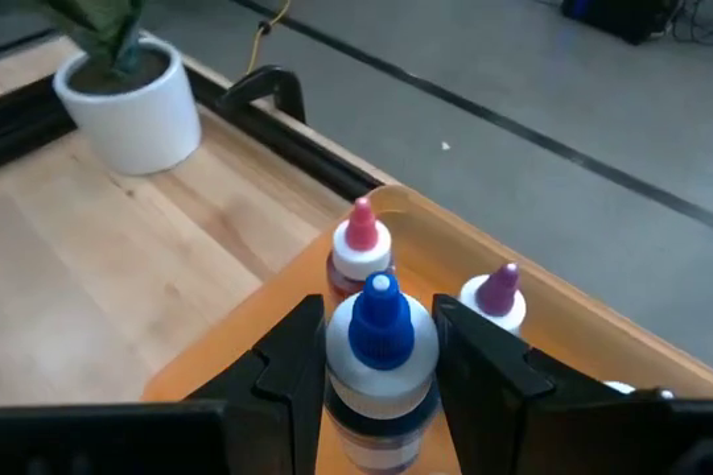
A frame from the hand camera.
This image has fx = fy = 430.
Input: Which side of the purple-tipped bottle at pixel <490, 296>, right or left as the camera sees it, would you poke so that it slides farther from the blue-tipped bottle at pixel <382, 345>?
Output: Left.
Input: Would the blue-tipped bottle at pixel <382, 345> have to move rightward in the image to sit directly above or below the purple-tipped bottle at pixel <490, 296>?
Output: Yes.
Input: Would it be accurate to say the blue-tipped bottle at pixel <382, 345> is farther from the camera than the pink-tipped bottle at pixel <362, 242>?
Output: No.
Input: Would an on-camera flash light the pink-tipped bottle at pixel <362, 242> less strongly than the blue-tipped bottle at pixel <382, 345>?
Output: Yes.
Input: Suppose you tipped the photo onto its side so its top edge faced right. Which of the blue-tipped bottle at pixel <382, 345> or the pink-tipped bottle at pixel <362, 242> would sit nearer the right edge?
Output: The pink-tipped bottle.
